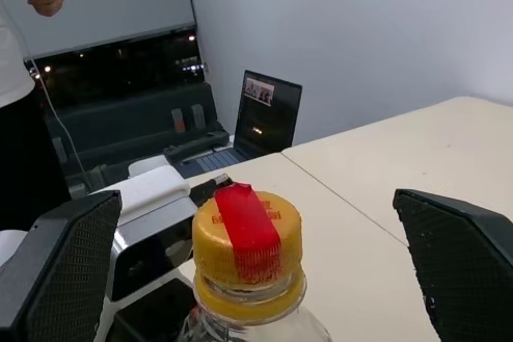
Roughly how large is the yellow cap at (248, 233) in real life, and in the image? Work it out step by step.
Actual size: about 3.3 cm
Endpoints: (247, 186), (250, 319)
Apparent size = sqrt((250 - 247)^2 + (319 - 186)^2) = 133 px
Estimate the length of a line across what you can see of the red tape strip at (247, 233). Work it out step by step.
Actual size: about 1.0 cm
Endpoints: (230, 239), (273, 225)
Apparent size = sqrt((273 - 230)^2 + (239 - 225)^2) = 45 px
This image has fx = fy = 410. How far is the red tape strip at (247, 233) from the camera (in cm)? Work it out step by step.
Distance from the camera = focal length * actual size / apparent size = 410 * 1.0 / 45 = 9.1 cm
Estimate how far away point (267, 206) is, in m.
0.10
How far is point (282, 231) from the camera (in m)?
0.09
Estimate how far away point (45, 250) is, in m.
0.07
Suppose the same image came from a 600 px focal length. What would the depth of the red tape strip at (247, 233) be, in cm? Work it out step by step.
Distance from the camera = focal length * actual size / apparent size = 600 * 1.0 / 45 = 13.3 cm
